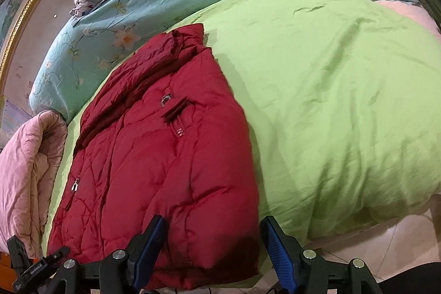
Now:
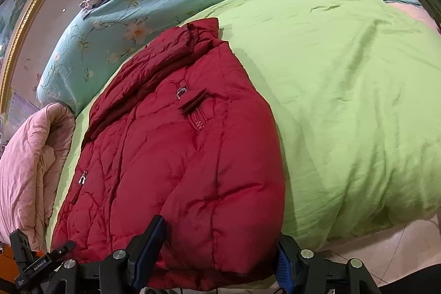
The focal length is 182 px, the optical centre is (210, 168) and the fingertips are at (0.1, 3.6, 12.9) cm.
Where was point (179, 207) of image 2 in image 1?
[163, 211]
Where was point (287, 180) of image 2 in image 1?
[260, 183]
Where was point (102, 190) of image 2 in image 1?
[93, 196]
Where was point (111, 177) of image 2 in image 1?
[101, 184]
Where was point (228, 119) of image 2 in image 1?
[202, 127]
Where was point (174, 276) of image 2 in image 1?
[161, 276]
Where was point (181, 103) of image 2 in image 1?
[163, 111]
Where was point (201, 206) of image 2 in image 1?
[179, 210]
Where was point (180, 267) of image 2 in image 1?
[166, 267]
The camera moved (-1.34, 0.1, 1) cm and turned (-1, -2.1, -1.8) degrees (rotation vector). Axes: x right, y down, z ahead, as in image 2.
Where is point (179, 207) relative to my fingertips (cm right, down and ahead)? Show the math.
In image 1: (163, 211)
Lens distortion: too large to triangulate
Depth by eye ≈ 11.7 cm
Right of the camera = (x − centre x) × depth ÷ focal length = (179 − 210) × 11.7 ÷ 182 = -2.0 cm
Down from the camera = (y − centre y) × depth ÷ focal length = (207 − 168) × 11.7 ÷ 182 = 2.5 cm
Offset = (right, down, depth) − fingertips = (-2.0, 2.5, 11.7) − (0.1, 3.6, 12.9) = (-2.1, -1.1, -1.2) cm
Between the fingers? maybe
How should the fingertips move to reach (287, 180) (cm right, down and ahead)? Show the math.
In image 1: (260, 183)
Lens distortion: too large to triangulate
Depth by eye ≈ 12.7 cm
Right of the camera ≈ 5.7 cm
Down from the camera ≈ 0.9 cm
Offset = (right, down, depth) − fingertips = (5.7, 0.9, 12.7) − (0.1, 3.6, 12.9) = (5.6, -2.7, -0.2) cm
Between the fingers? no
